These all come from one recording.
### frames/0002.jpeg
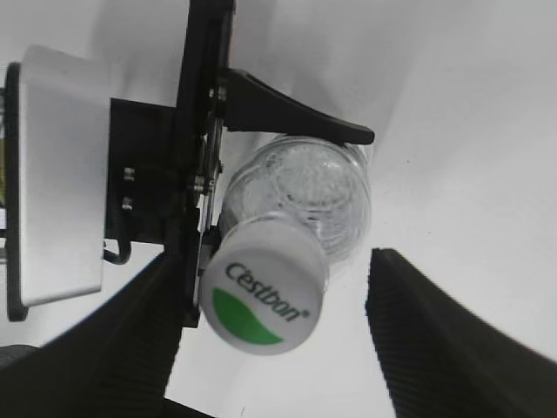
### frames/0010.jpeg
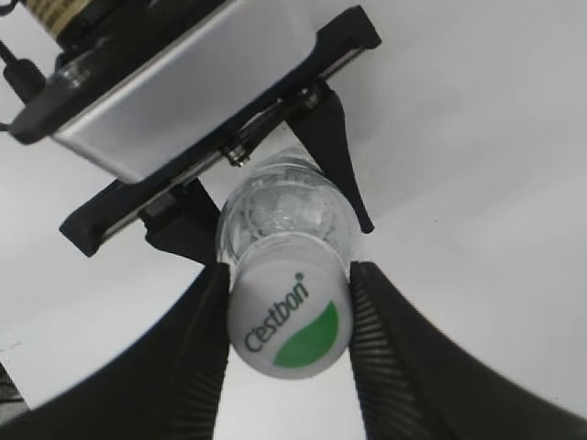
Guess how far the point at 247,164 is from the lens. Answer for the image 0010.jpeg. 27.8cm.
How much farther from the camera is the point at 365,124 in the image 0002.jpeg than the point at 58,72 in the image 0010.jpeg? 14.9cm.
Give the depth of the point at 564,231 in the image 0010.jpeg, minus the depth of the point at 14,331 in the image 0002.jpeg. -6.7cm.
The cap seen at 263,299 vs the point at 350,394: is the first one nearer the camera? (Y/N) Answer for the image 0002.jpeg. Y.
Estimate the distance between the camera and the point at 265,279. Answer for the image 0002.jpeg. 9.7cm.
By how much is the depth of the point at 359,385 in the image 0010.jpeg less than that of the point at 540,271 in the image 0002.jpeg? 15.5cm.
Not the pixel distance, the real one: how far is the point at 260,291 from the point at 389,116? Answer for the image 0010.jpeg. 19.6cm.
